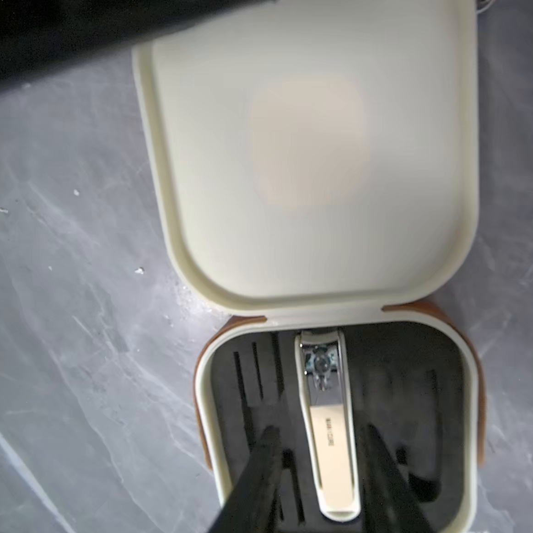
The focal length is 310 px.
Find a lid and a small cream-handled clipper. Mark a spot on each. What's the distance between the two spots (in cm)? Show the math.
Lid: pixel (310, 104), depth ≈ 10.9 cm
Small cream-handled clipper: pixel (322, 368), depth ≈ 11.8 cm
Difference in the image plane ≈ 9.0 cm
Depth difference = 11.8 - 10.9 = 0.9 cm
Straight-line distance = √(difference in the image plane² + depth difference²) = √(9.0² + 0.9²) = 9.0 cm
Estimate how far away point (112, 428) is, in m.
0.150
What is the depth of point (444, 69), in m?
0.105
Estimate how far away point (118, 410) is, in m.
0.147
